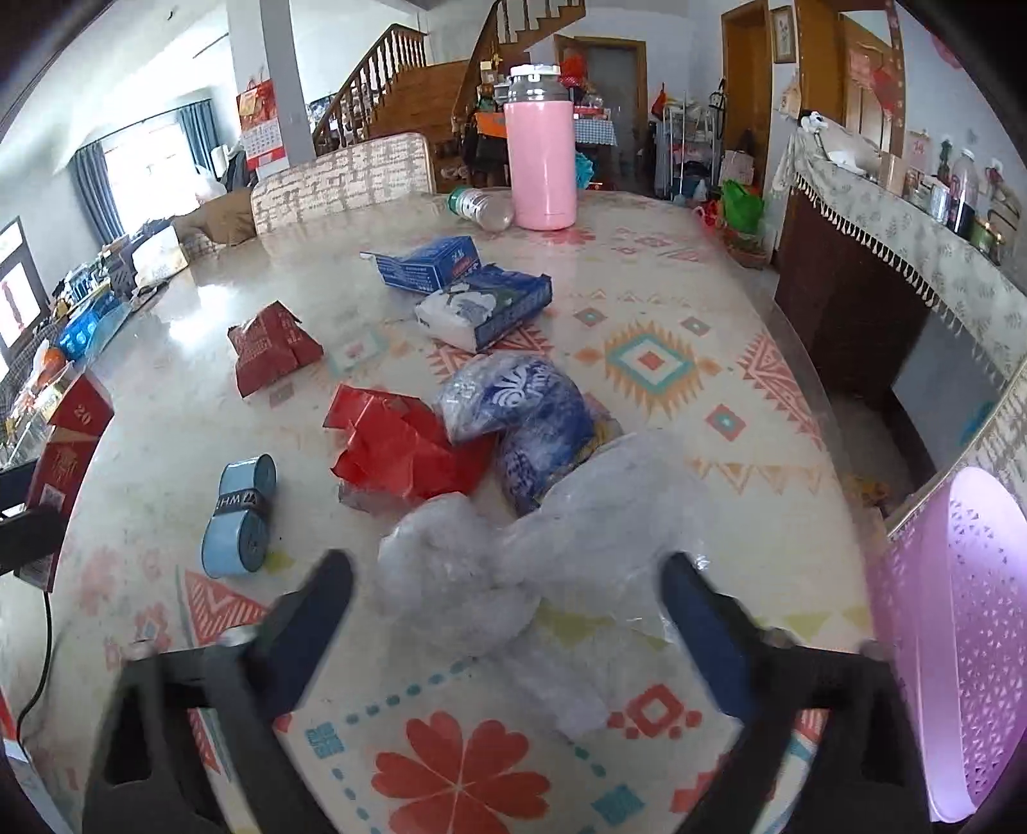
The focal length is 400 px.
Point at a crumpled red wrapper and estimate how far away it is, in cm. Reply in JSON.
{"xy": [398, 442], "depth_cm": 15.8}
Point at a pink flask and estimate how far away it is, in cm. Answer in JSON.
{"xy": [540, 160], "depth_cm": 30.8}
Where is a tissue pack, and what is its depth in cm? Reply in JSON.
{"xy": [482, 308], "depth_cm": 20.9}
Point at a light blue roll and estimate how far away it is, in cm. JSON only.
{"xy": [239, 520], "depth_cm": 13.6}
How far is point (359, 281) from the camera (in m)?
0.330
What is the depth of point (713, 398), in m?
0.186
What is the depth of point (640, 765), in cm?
8.5
